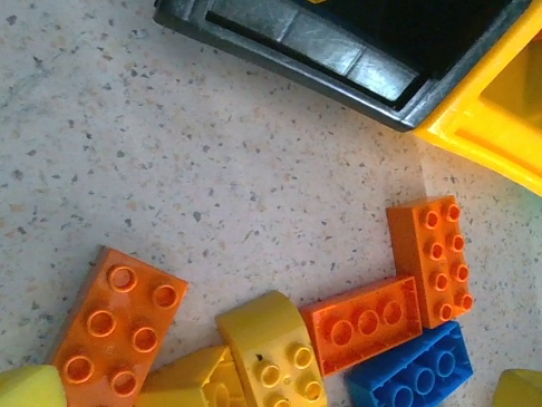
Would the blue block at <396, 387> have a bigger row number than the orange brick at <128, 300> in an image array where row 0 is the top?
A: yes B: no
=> A
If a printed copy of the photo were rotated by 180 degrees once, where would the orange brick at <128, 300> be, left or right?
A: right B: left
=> A
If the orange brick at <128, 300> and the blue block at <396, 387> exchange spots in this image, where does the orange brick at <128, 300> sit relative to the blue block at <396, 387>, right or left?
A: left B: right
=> B
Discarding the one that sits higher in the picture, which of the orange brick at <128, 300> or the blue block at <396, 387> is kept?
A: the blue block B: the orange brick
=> A
